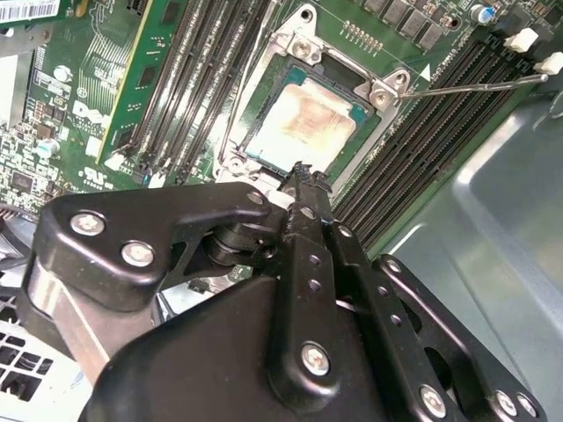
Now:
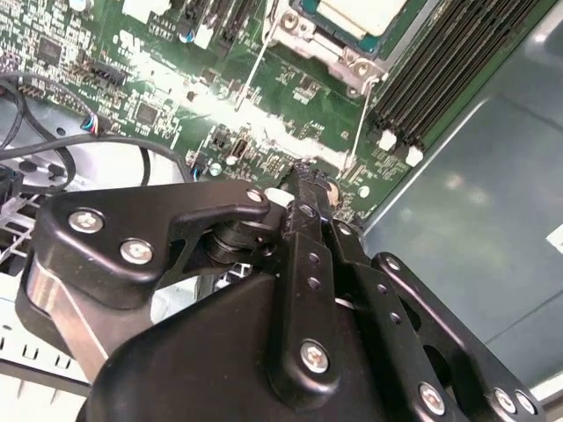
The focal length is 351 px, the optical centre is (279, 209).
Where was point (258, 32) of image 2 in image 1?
[209, 168]
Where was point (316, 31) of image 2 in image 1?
[261, 170]
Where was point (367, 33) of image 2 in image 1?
hidden
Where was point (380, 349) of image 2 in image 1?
on the gripper
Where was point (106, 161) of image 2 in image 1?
hidden
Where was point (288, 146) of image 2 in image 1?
hidden
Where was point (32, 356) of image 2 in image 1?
out of view
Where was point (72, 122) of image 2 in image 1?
hidden
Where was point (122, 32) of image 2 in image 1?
[86, 168]
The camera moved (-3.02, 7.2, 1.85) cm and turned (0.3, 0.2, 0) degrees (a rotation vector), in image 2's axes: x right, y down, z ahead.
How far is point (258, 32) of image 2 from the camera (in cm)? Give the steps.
In image 1: (209, 168)
Lens distortion: small
Corrected for the turn = (209, 168) rotated by (-0.3, -0.2, 0) degrees = (208, 170)
Shift in y = 170 - 32 = 138 px
Pixels from centre = 170 - 209 = -39 px
Depth = (focal length * move down - pixels from centre * move ahead) / shift = (351 * 7.2 - (-39) * 1.85) / 138 = (2527.2 - (-72.15)) / 138 = 2599.35 / 138 = 18.8 cm
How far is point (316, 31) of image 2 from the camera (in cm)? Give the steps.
In image 1: (261, 170)
Lens distortion: small
Corrected for the turn = (261, 170) rotated by (-0.3, -0.2, 0) degrees = (260, 172)
Shift in y = 172 - 31 = 141 px
Pixels from centre = 172 - 209 = -37 px
Depth = (focal length * move down - pixels from centre * move ahead) / shift = (351 * 7.2 - (-37) * 1.85) / 141 = (2527.2 - (-68.45)) / 141 = 2595.65 / 141 = 18.4 cm
